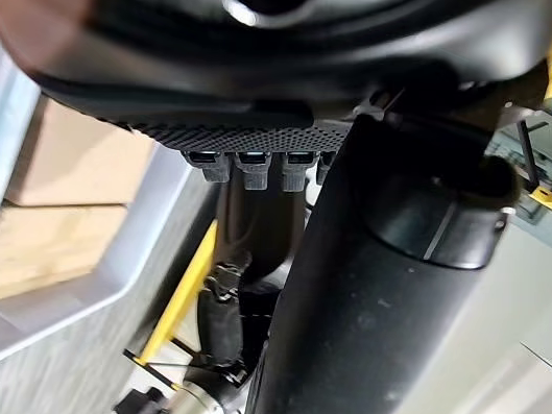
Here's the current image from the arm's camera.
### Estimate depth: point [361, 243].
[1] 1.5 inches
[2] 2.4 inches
2

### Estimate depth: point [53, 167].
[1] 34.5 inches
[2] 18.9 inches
2

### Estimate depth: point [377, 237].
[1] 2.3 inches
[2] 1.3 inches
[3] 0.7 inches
1

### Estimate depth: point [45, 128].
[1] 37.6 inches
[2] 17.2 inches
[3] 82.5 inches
2

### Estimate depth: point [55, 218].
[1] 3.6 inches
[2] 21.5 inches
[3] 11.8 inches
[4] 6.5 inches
2

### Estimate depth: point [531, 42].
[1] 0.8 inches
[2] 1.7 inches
2

